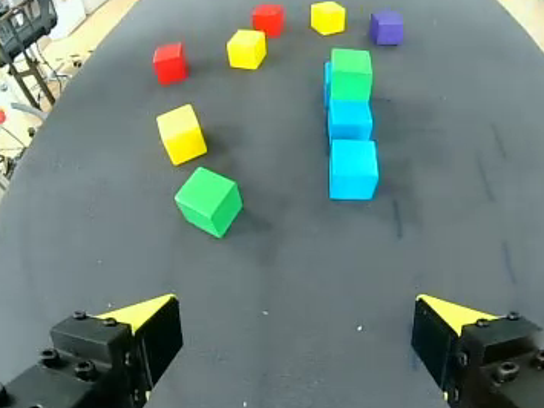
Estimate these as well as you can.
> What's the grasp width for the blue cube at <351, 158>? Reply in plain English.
I'd say 3.1 centimeters.
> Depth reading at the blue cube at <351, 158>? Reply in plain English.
The camera is 21.1 centimeters from the blue cube at <351, 158>.
